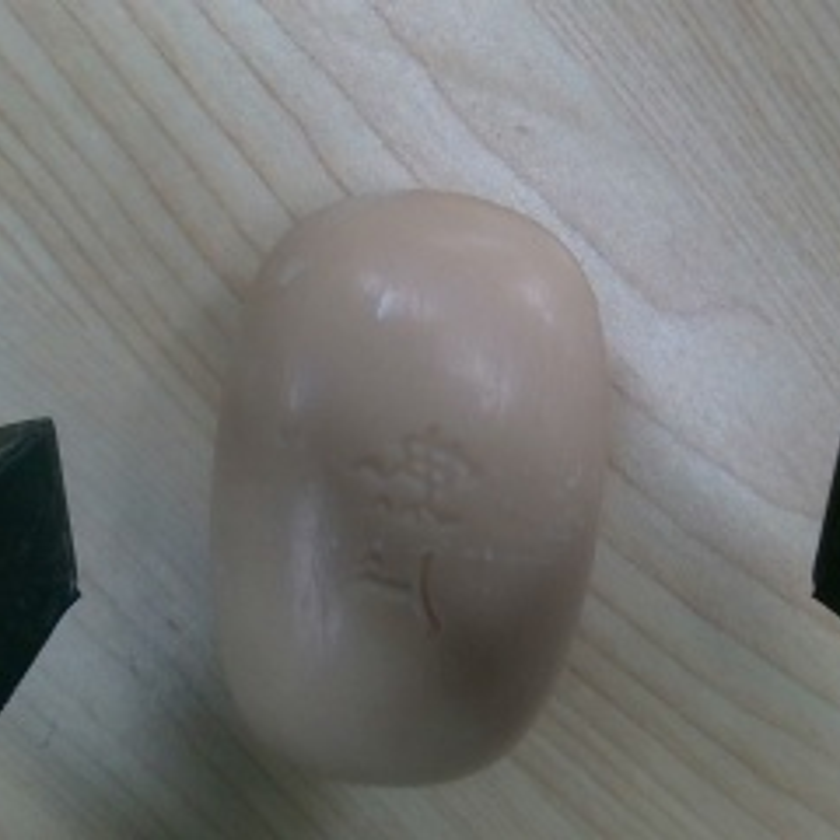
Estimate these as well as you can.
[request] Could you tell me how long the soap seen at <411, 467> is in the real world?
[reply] 88 millimeters
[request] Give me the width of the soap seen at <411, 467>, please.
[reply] 55 millimeters
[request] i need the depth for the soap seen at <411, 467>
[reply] 101 millimeters
